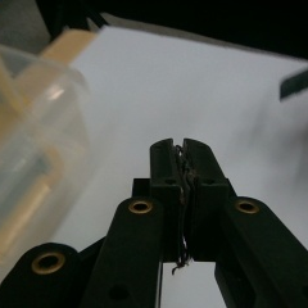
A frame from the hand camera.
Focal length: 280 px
Query: I'm trying to tell which is farther from the camera, pixel [148, 38] or pixel [229, 76]. Tell me briefly.
Result: Pixel [148, 38], it's more distant.
Query: need distance pixel [144, 121] to pixel [210, 140]
Tell me briefly.
Result: Estimated: 10.0 centimeters.
Query: How far are pixel [262, 177] and pixel [106, 118] from each other? Tell me briefly.
Result: Around 23.2 centimeters, point to point.
Query: Can you see whether pixel [262, 177] or pixel [144, 121] is farther from the camera? Tell me briefly.
Result: Probably pixel [144, 121].
